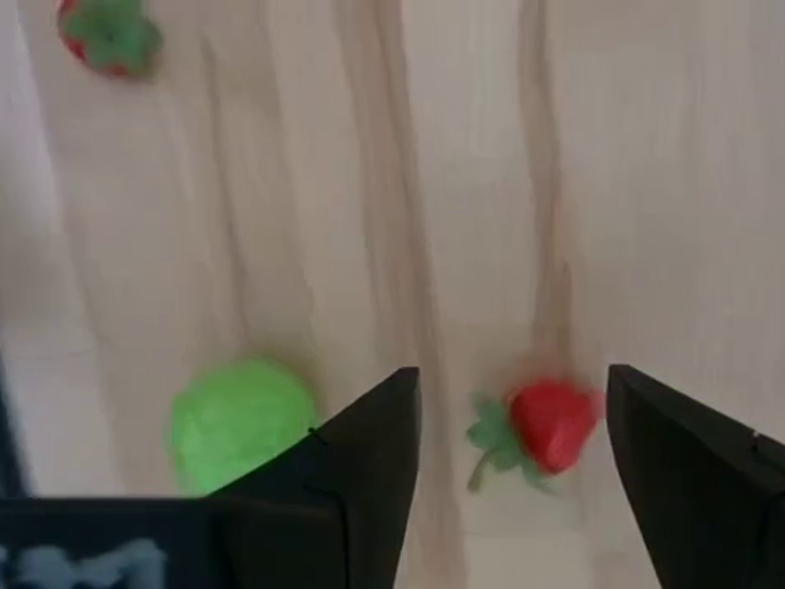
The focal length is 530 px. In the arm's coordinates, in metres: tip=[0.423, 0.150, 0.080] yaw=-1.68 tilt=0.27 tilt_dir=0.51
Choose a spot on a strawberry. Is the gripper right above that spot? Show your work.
Strawberry: at (550, 421)
Where the gripper would land: (526, 319)
Gap right in the image: about 0.009 m
Gap up in the image: about -0.031 m
Image right, in the arm's axes = (cos(yaw), sin(yaw)) = (cos(-1.68), sin(-1.68)) = (-0.109, -0.994)
Image up, in the arm's axes = (-sin(yaw), cos(yaw)) = (0.994, -0.109)
Move = gap right * image right + gap up * image up = 0.009 * (-0.109, -0.994) + (-0.031) * (0.994, -0.109) = (-0.032, -0.006) m
Goal = tip + move = (0.423, 0.150) + (-0.032, -0.006) = (0.391, 0.144) m
Distance to move = sqrt((-0.032)^2 + (-0.006)^2) = 0.033 m
Lined up (within 0.02 m)? 0.033 >= 0.02, so no
